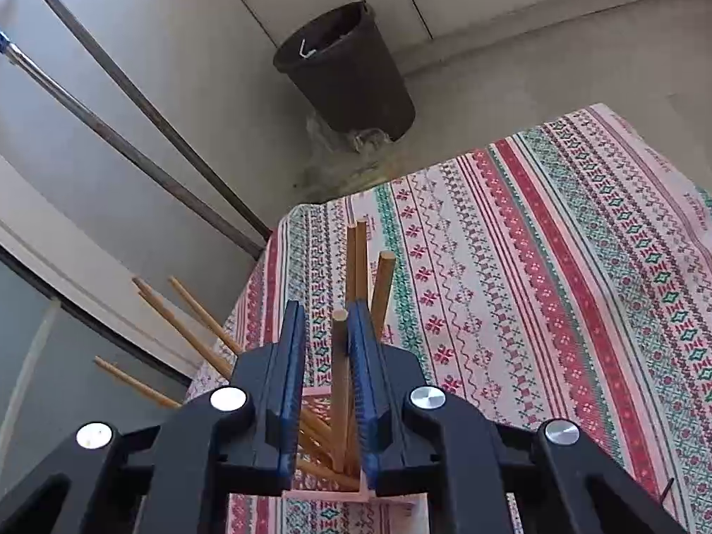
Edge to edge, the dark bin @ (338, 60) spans 21.2 cm.
